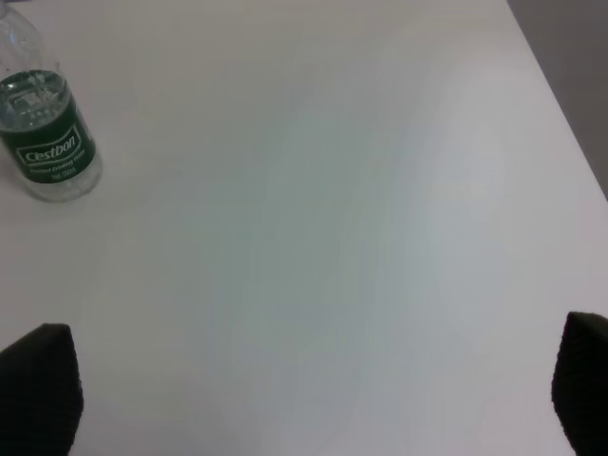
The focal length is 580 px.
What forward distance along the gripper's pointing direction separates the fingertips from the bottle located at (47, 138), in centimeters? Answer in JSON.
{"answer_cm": 18.7}
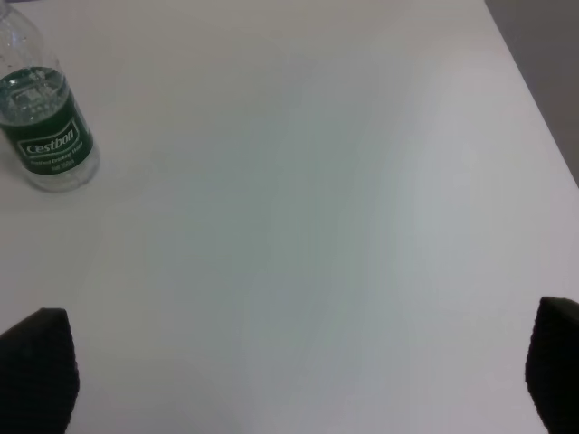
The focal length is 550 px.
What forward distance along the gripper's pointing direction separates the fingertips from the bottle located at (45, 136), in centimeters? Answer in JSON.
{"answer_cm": 18.7}
